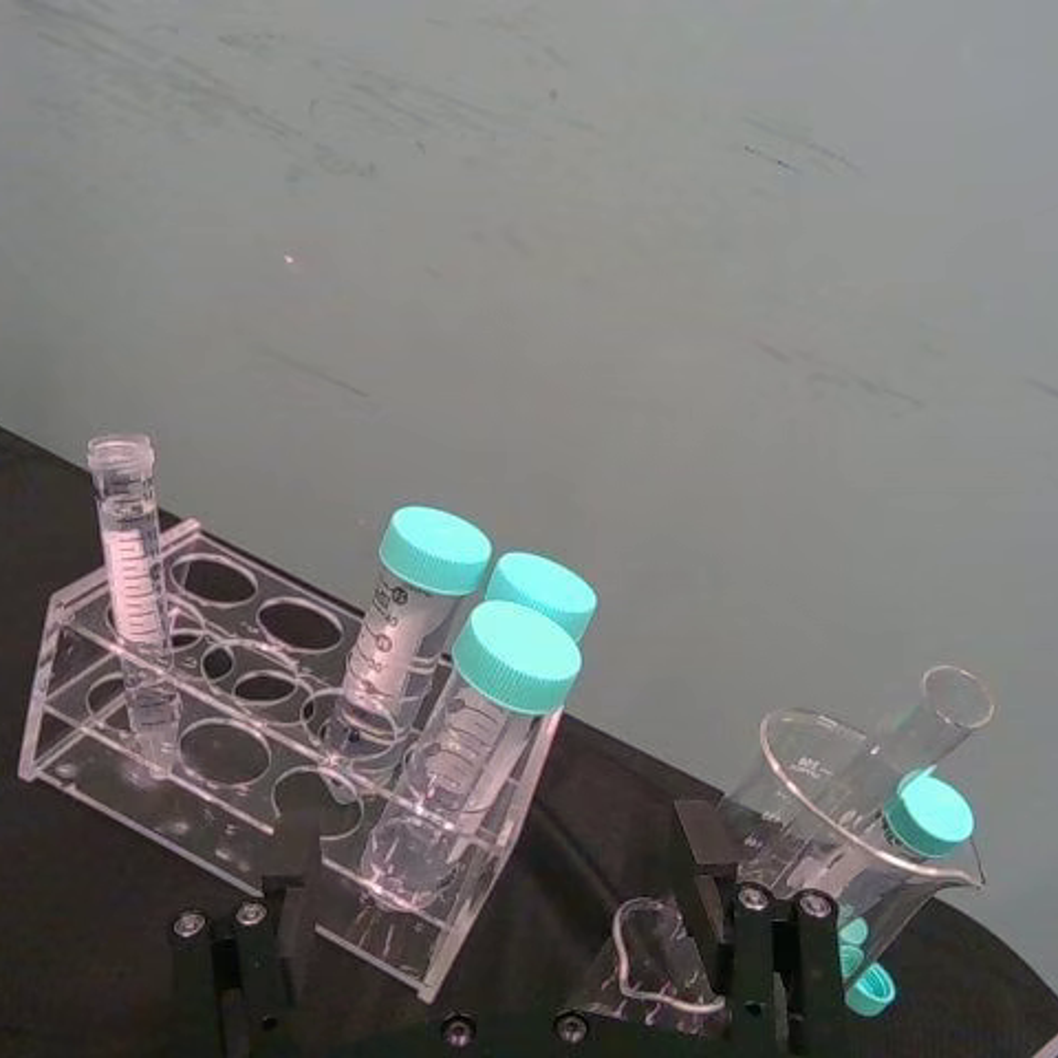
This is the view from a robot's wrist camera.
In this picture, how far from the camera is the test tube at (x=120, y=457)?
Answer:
24.8 centimeters
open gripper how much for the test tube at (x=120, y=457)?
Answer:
1.5 centimeters
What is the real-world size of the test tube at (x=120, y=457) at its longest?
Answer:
10.9 centimeters
